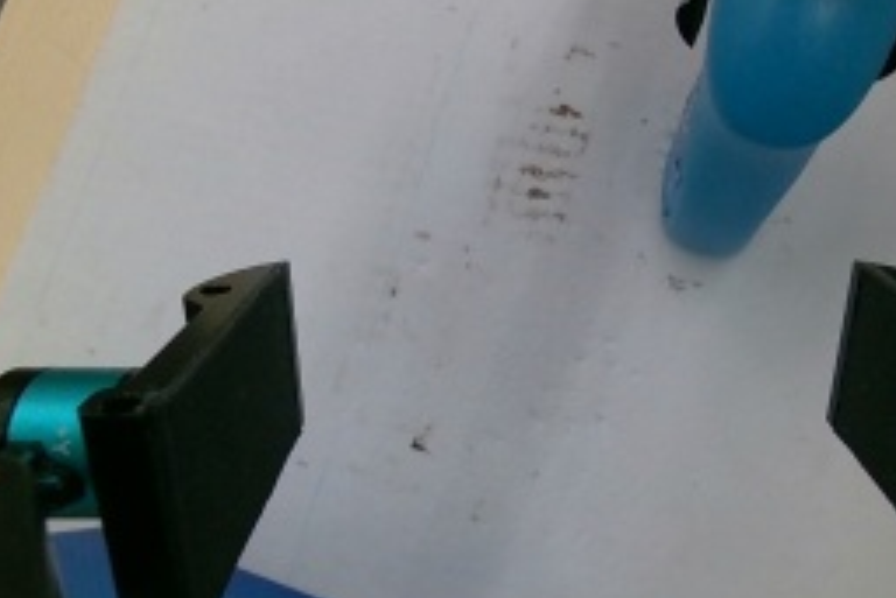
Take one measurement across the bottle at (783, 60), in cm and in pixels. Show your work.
Physical size ≈ 4.6 cm
Opposite edges: (708, 40), (870, 85)
Size in pixels = √((870 − 708)² + (85 − 40)²) = 168 px
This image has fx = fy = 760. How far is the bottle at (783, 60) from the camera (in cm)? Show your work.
Depth = focal length × physical size ÷ size in pixels = 760 × 4.6 ÷ 168 = 20.8 cm
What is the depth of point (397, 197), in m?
0.386
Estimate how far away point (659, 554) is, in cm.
34.0
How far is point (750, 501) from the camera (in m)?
0.340
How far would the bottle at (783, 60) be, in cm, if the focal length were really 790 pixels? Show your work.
Depth = focal length × physical size ÷ size in pixels = 790 × 4.6 ÷ 168 = 21.6 cm
